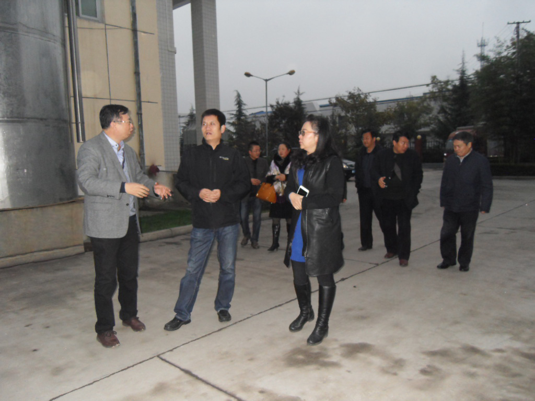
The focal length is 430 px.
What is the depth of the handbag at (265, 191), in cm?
625.0
